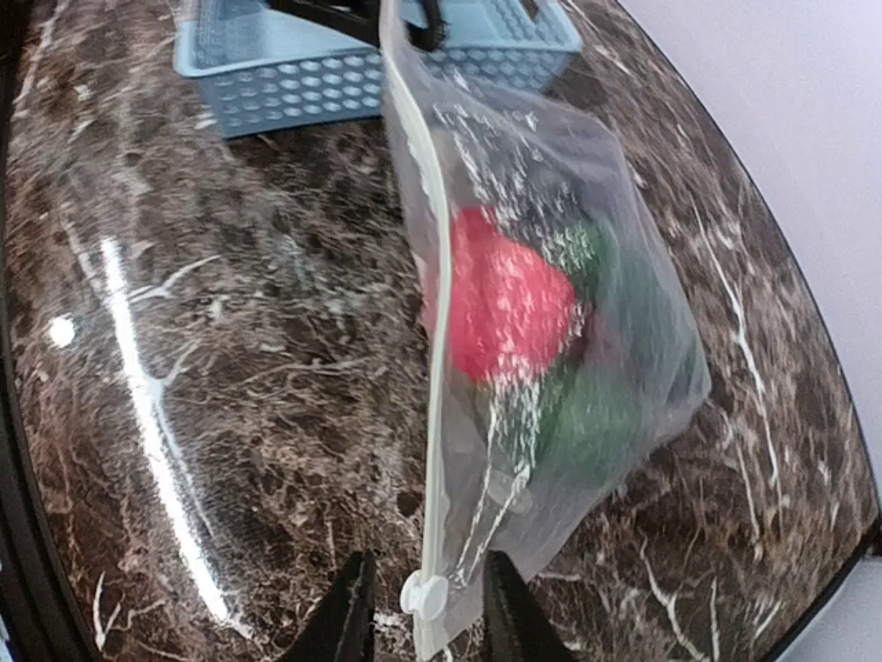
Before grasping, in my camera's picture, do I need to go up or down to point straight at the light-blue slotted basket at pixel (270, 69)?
up
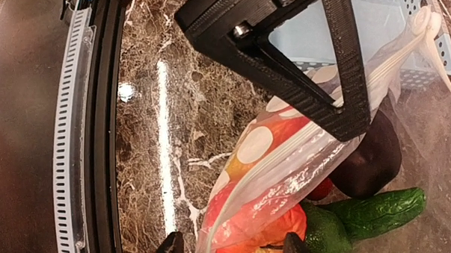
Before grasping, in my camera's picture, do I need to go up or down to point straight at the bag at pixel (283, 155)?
up
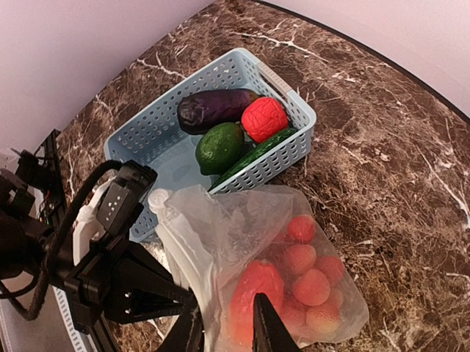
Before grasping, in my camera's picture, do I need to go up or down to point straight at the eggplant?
up
